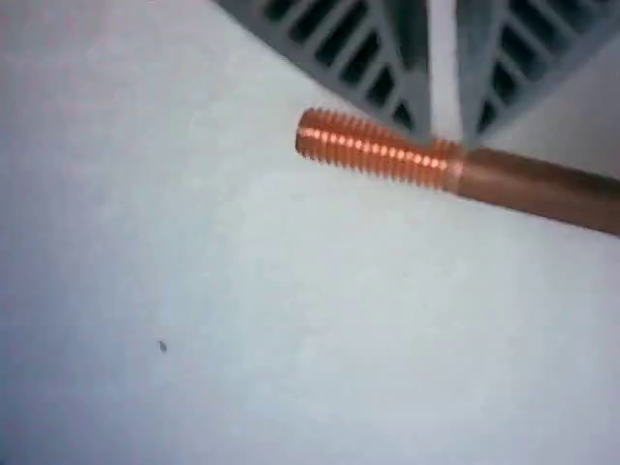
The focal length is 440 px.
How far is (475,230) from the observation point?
199mm

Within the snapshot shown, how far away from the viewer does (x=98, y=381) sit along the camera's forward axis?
0.17 metres

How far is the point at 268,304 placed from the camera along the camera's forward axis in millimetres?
182

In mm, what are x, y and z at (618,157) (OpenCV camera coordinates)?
(140, -34, 199)

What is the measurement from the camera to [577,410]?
16.6cm

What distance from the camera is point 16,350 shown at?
17.3 cm

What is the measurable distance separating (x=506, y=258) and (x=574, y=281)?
3.0 centimetres

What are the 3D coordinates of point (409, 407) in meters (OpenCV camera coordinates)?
(0.038, 0.066, 0.166)

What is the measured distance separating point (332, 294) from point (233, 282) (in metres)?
0.04

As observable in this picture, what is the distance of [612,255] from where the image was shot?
19.4cm

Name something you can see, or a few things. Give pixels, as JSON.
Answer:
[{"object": "bolt", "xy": [387, 154]}]

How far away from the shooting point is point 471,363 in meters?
0.17

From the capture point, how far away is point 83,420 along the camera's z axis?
16.2 centimetres

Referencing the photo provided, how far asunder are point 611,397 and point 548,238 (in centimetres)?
6.8

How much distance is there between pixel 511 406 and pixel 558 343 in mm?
34
